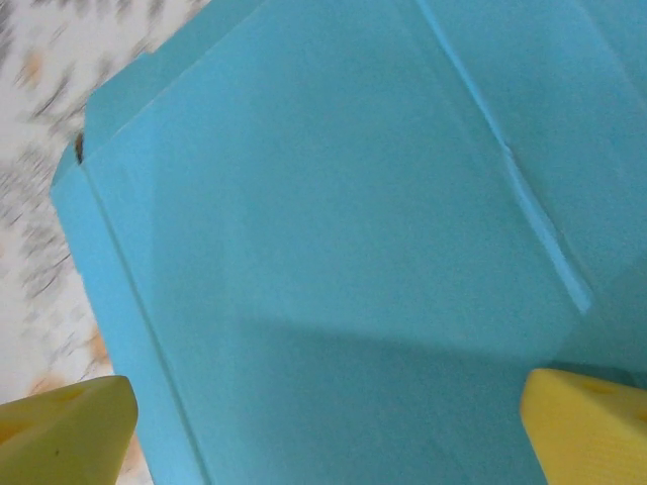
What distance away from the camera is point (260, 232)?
124 mm

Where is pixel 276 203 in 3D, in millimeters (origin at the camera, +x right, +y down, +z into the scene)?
(-15, -12, 122)

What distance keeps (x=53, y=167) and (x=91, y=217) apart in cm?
4.1

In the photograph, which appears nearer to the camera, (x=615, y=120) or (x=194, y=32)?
(x=615, y=120)

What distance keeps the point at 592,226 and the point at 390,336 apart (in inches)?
2.18

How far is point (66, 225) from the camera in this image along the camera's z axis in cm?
16.6

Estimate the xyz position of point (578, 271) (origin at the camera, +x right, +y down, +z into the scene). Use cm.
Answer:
(5.8, 0.7, 8.9)

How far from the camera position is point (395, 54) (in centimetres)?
10.8

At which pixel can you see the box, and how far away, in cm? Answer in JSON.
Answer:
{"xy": [335, 222], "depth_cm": 11.5}

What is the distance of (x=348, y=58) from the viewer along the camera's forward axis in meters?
0.114

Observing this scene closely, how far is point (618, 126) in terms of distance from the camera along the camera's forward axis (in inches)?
3.39

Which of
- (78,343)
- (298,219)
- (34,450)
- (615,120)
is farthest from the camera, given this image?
(78,343)

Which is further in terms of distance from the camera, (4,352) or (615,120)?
(4,352)

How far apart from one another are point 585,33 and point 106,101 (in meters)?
0.162

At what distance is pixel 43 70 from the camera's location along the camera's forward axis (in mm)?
178

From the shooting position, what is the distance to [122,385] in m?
0.089

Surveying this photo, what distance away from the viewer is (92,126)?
0.522 ft

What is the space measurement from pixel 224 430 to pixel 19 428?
2.86 inches
